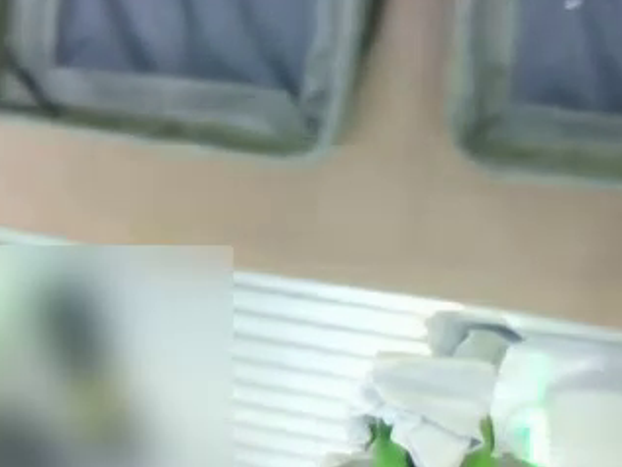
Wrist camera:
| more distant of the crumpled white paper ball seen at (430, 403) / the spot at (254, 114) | The spot at (254, 114) |
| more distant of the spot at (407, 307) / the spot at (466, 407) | The spot at (407, 307) |
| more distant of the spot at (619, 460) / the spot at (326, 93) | The spot at (619, 460) |
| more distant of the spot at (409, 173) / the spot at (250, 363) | The spot at (250, 363) |
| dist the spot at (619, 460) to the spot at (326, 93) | 412 mm |
